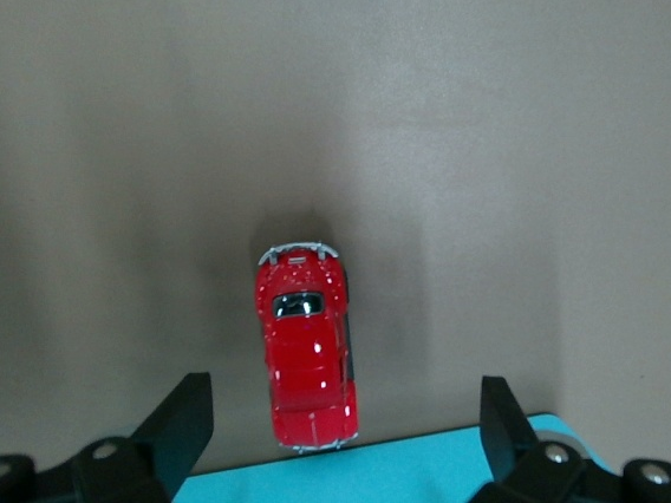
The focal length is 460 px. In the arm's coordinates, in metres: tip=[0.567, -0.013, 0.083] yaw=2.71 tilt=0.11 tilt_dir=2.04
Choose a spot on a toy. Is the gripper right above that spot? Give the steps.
Toy: pixel (300, 285)
Spot straight below the gripper: (346, 317)
Offset right in the picture ≈ -0.022 m
Offset up in the picture ≈ 0.019 m
Picture right, in the arm's axes = (cos(yaw), sin(yaw)) = (cos(2.71), sin(2.71)) = (-0.908, 0.418)
Picture up, in the arm's axes = (-sin(yaw), cos(yaw)) = (-0.418, -0.908)
Move = offset right · picture right + offset up · picture up = -0.022 · (-0.908, 0.418) + 0.019 · (-0.418, -0.908) = (0.012, -0.026) m
New position = tip + move = (0.567, -0.013) + (0.012, -0.026) = (0.579, -0.039) m
Distance to move = √(0.012² + (-0.026)²) = 0.029 m
Lined up (within 0.02 m)? 0.029 ≥ 0.02, so no
